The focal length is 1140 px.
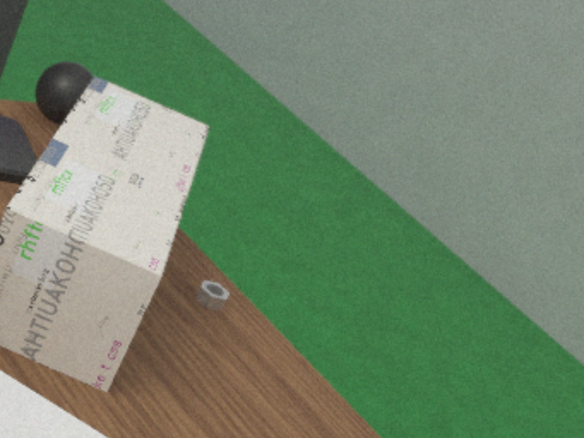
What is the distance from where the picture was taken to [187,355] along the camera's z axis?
586mm

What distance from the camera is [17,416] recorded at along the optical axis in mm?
413

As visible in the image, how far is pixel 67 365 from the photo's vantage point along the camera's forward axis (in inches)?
20.44

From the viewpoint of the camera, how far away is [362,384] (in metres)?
2.39

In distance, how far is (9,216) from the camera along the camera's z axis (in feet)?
1.61
